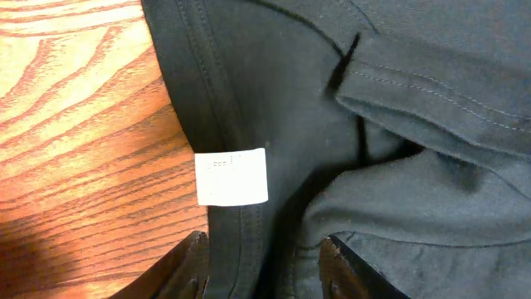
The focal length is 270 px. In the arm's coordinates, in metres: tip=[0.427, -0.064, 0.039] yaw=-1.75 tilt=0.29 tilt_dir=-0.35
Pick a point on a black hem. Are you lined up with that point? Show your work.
Black hem: at (241, 241)
Where the gripper would land: (260, 205)
Error right in the picture ≈ -0.010 m
Error up in the picture ≈ -0.019 m
Picture right, in the arm's axes = (cos(yaw), sin(yaw)) = (cos(-1.75), sin(-1.75)) = (-0.178, -0.984)
Picture up, in the arm's axes = (-sin(yaw), cos(yaw)) = (0.984, -0.178)
Move = error right × picture right + error up × picture up = -0.010 × (-0.178, -0.984) + (-0.019) × (0.984, -0.178) = (-0.017, 0.013) m
Goal = tip + move = (0.427, -0.064) + (-0.017, 0.013) = (0.410, -0.051) m
Distance to move = √((-0.017)² + 0.013²) = 0.021 m
Lined up (within 0.02 m)? 0.021 ≥ 0.02, so no
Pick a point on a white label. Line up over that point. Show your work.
White label: at (231, 176)
Where the gripper would land: (260, 205)
Error right in the picture ≈ -0.014 m
Error up in the picture ≈ 0.015 m
Picture right, in the arm's axes = (cos(yaw), sin(yaw)) = (cos(-1.75), sin(-1.75)) = (-0.178, -0.984)
Picture up, in the arm's axes = (-sin(yaw), cos(yaw)) = (0.984, -0.178)
Move = error right × picture right + error up × picture up = -0.014 × (-0.178, -0.984) + 0.015 × (0.984, -0.178) = (0.017, 0.011) m
Goal = tip + move = (0.427, -0.064) + (0.017, 0.011) = (0.444, -0.053) m
Distance to move = √(0.017² + 0.011²) = 0.02025 m
Lined up to begin with (within 0.02 m)? 0.02025 ≥ 0.02, so no
